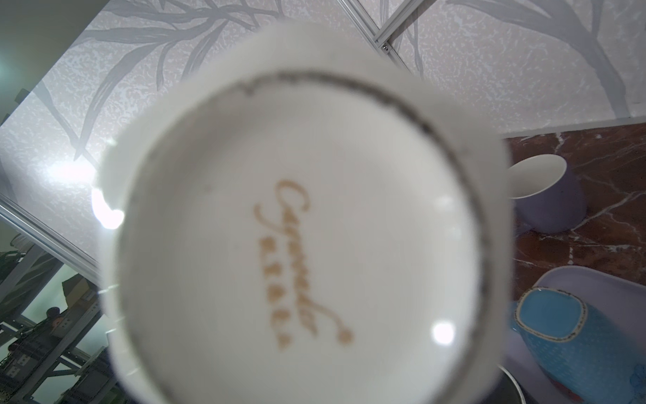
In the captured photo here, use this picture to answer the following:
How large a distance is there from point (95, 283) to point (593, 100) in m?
1.235

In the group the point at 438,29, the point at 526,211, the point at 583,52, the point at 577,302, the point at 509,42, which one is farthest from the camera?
the point at 438,29

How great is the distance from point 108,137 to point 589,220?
102.8 centimetres

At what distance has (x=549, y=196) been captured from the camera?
1.164 feet

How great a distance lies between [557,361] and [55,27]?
3.520ft

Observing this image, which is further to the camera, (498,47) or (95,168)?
(95,168)

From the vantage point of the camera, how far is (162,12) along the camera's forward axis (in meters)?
0.614

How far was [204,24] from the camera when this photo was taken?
0.641 m

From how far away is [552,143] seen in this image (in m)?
0.512

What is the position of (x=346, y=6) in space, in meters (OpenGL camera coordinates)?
(0.067, 0.527, -0.699)

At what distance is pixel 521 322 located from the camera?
24.6cm

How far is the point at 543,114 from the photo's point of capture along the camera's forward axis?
558mm

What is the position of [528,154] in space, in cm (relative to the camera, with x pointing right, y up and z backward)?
(44.4, 9.7, -53.9)

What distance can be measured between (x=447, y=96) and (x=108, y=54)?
933 millimetres

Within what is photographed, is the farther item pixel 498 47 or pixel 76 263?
pixel 76 263

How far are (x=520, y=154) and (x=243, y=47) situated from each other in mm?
675

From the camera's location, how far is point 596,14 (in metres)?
0.392

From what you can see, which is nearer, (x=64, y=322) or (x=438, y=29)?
(x=438, y=29)

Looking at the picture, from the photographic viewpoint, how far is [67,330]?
1732 mm

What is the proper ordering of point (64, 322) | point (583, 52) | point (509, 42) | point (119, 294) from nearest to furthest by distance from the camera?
1. point (119, 294)
2. point (583, 52)
3. point (509, 42)
4. point (64, 322)

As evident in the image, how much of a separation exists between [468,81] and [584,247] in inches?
17.73

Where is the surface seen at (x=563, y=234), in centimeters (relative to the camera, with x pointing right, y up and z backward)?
(36.7, -4.6, -38.1)

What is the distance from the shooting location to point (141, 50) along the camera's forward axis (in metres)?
0.615
